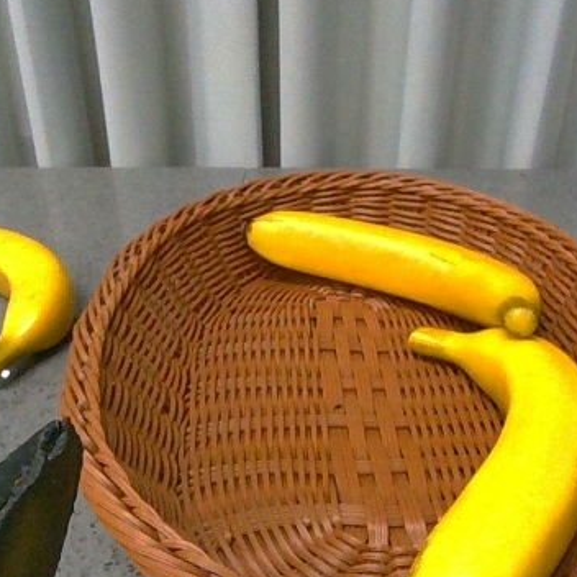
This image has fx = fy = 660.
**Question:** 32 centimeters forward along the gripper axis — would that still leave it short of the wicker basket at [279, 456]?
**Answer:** No.

